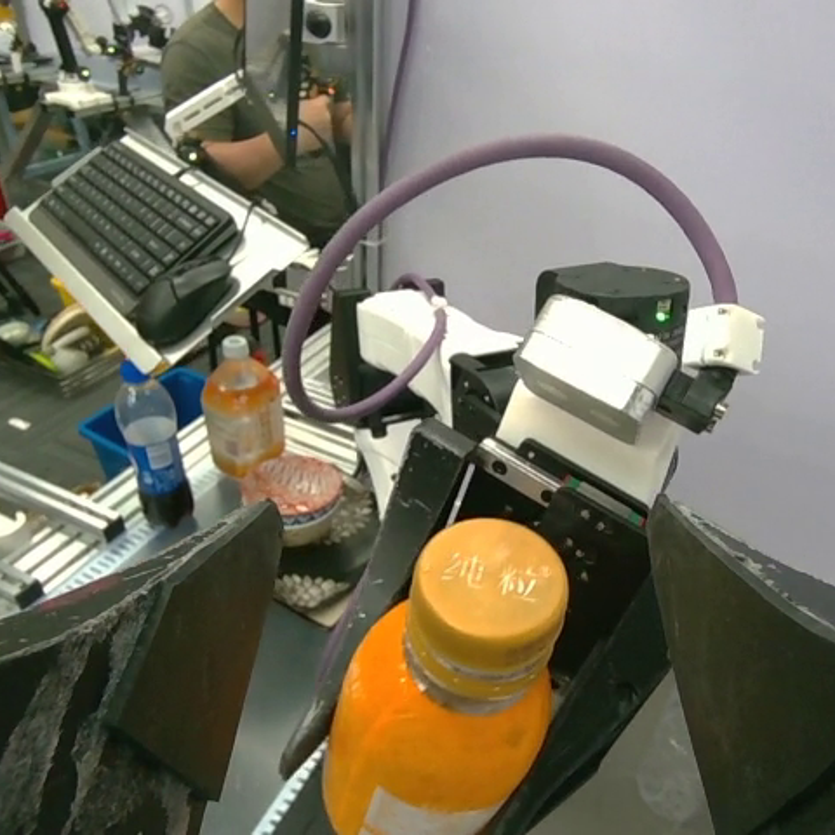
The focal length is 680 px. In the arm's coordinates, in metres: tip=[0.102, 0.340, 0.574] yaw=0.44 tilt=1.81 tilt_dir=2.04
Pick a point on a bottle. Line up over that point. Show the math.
Bottle: pixel (440, 721)
Where the gripper would land: (452, 598)
Gap right in the picture ≈ 0.001 m
Gap up in the picture ≈ -0.010 m
Picture right, in the arm's axes = (cos(yaw), sin(yaw)) = (cos(0.44), sin(0.44)) = (0.905, 0.426)
Picture up, in the arm's axes = (-sin(yaw), cos(yaw)) = (-0.426, 0.905)
Move = gap right × picture right + gap up × picture up = 0.001 × (0.905, 0.426) + (-0.010) × (-0.426, 0.905) = (0.005, -0.009) m
Target = tip + move = (0.102, 0.340) + (0.005, -0.009) = (0.107, 0.331) m
Length of the move = √(0.005² + (-0.009)²) = 0.010 m
Lined up before the move (within 0.02 m)? 0.010 < 0.02, so yes
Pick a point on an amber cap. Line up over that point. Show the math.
Amber cap: pixel (487, 604)
Where the gripper would land: (452, 598)
Gap right in the picture ≈ 0.009 m
Gap up in the picture ≈ -0.001 m
Picture right, in the arm's axes = (cos(yaw), sin(yaw)) = (cos(0.44), sin(0.44)) = (0.905, 0.426)
Picture up, in the arm's axes = (-sin(yaw), cos(yaw)) = (-0.426, 0.905)
Move = gap right × picture right + gap up × picture up = 0.009 × (0.905, 0.426) + (-0.001) × (-0.426, 0.905) = (0.009, 0.003) m
Target = tip + move = (0.102, 0.340) + (0.009, 0.003) = (0.111, 0.343) m
Length of the move = √(0.009² + 0.003²) = 0.009 m
Lined up before the move (within 0.02 m)? 0.009 < 0.02, so yes
